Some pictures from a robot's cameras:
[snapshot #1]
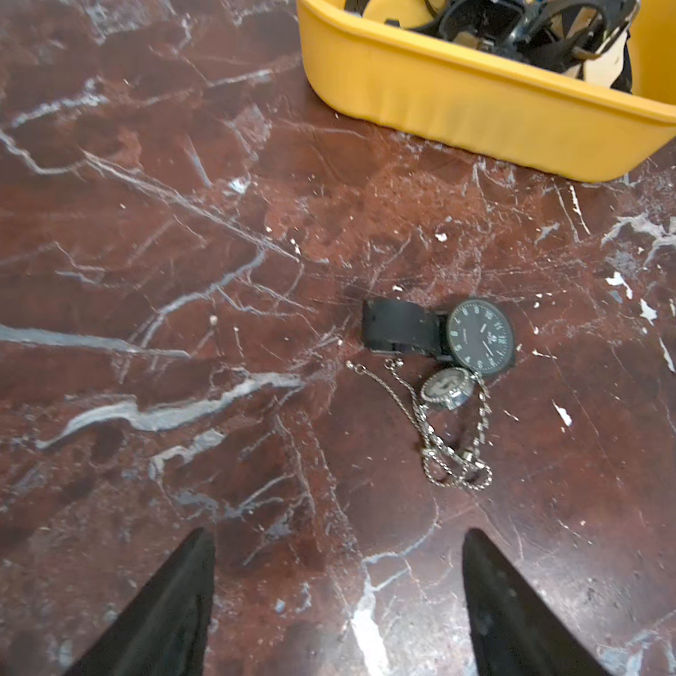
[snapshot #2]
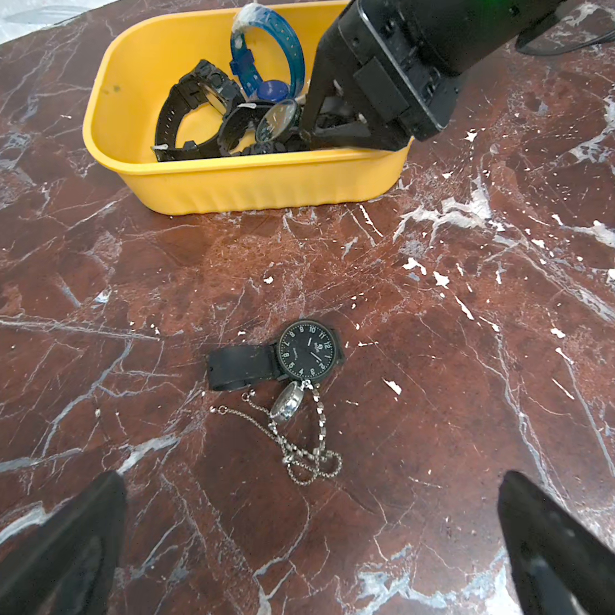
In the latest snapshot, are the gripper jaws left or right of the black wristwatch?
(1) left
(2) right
(2)
